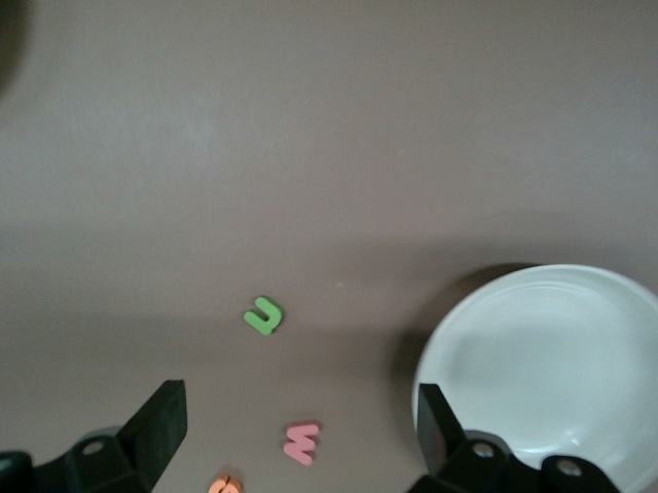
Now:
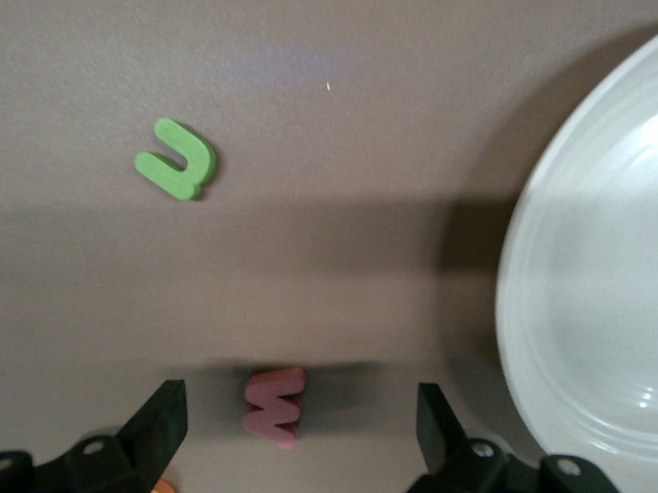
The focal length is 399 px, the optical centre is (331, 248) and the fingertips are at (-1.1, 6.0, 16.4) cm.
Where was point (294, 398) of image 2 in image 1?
[312, 437]
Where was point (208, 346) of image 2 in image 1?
[269, 406]
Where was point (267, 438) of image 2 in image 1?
[297, 458]
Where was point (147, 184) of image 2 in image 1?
[249, 327]
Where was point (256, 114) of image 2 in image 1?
[304, 295]
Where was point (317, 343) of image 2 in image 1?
[326, 408]
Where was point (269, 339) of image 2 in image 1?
[301, 404]
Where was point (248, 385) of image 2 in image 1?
[288, 428]
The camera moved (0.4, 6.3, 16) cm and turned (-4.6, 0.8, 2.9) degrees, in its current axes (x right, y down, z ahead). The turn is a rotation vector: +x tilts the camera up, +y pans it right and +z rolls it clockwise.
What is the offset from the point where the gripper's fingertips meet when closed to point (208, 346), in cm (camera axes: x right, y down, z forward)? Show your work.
Same point in image 1: (269, 406)
Lens distortion: small
With the camera's turn undone = (269, 406) rotated by (4.6, -0.8, -2.9) degrees = (272, 373)
Disparity in x = 272 - 208 = 64 px
Pixels from centre = 272 - 331 = -59 px
Depth = (focal length × move right - pixels from centre × move ahead) / disparity = (399 × 0.4 - (-59) × 16) / 64 = (159.6 - (-944)) / 64 = 1103.6 / 64 = 17.2 cm
Right of the camera = (x - centre x) × depth / focal length = (208 - 331) × 17.2 / 399 = -5.3 cm
Down from the camera = (y - centre y) × depth / focal length = (346 - 248) × 17.2 / 399 = 4.2 cm
Offset = (right, down, depth) - fingertips = (-5.3, 4.2, 17.2) - (-1.1, 6.0, 16.4) = (-4.2, -1.8, 0.8) cm
Between the fingers? maybe
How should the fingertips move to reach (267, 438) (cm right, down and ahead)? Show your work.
Same point in image 1: (297, 458)
Lens distortion: small
With the camera's turn undone = (297, 458) rotated by (4.6, -0.8, -2.9) degrees = (302, 420)
Disparity in x = 302 - 267 = 35 px
Pixels from centre = 302 - 331 = -29 px
Depth = (focal length × move right - pixels from centre × move ahead) / disparity = (399 × 0.4 - (-29) × 16) / 35 = (159.6 - (-464)) / 35 = 623.6 / 35 = 17.8 cm
Right of the camera = (x - centre x) × depth / focal length = (267 - 331) × 17.8 / 399 = -2.9 cm
Down from the camera = (y - centre y) × depth / focal length = (438 - 248) × 17.8 / 399 = 8.5 cm
Offset = (right, down, depth) - fingertips = (-2.9, 8.5, 17.8) - (-1.1, 6.0, 16.4) = (-1.8, 2.5, 1.4) cm
Between the fingers? no
